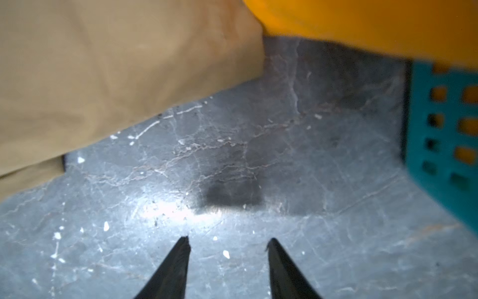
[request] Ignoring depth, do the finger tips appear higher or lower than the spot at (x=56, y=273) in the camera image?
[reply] higher
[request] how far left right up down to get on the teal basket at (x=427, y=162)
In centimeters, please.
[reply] 10.1 centimetres to the right and 4.4 centimetres up
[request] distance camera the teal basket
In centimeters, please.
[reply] about 8.5 centimetres
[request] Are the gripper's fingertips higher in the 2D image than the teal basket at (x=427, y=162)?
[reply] no
